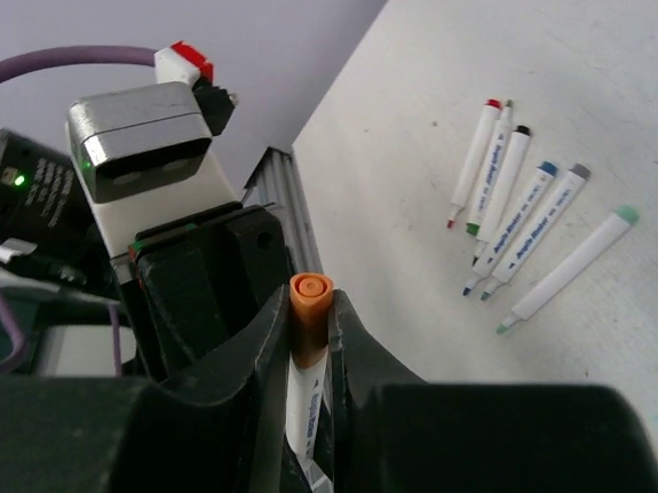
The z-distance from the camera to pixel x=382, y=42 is 56.8 cm.
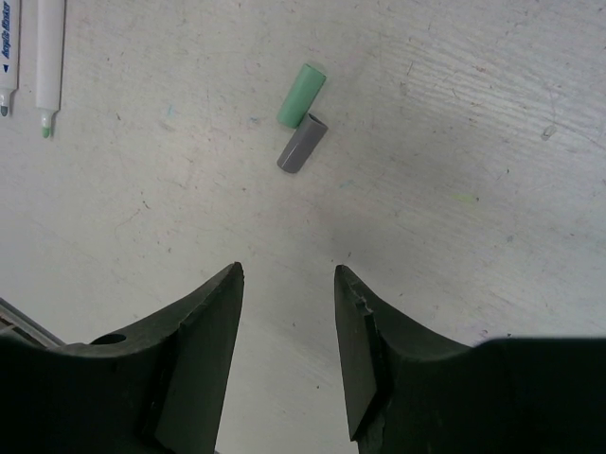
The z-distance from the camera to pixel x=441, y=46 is 16.4 cm.
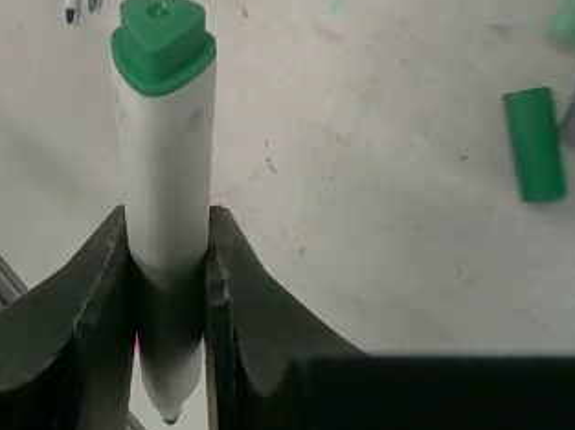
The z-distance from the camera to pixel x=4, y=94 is 37.5 cm.
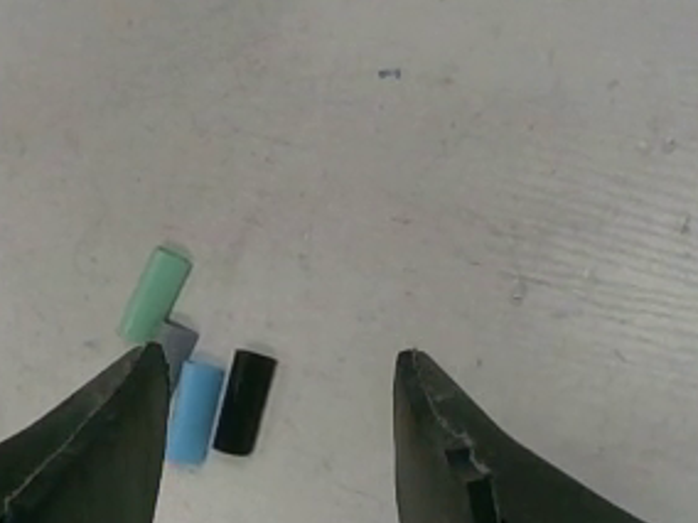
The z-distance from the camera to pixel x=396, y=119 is 28.8 cm.
